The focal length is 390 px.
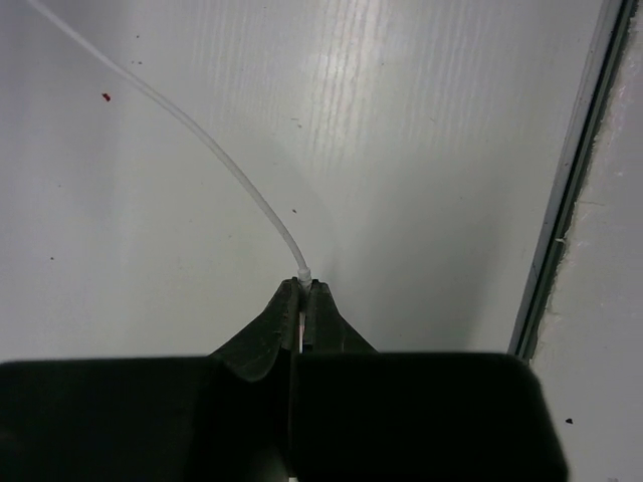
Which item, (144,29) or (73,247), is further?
(73,247)

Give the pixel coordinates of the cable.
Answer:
(202, 131)

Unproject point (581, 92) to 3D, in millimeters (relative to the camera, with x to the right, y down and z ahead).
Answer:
(116, -67, 177)

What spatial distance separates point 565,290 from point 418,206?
0.08 meters

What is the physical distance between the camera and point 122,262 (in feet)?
0.74

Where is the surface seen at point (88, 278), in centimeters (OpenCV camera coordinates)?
(-13.9, 2.2, 22.9)

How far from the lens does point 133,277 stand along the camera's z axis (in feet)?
0.74

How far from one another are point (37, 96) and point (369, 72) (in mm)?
179

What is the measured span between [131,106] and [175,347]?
0.448ft

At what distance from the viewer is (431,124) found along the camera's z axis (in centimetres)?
18.8

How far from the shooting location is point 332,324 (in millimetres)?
98

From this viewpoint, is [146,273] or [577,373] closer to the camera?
[577,373]

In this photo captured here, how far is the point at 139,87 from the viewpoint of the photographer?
20.3cm

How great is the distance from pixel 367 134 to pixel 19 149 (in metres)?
0.19

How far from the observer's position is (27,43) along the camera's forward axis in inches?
8.14

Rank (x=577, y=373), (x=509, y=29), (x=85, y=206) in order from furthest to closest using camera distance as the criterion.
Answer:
1. (x=85, y=206)
2. (x=577, y=373)
3. (x=509, y=29)

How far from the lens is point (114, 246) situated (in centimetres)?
22.3

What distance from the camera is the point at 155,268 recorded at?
222 mm
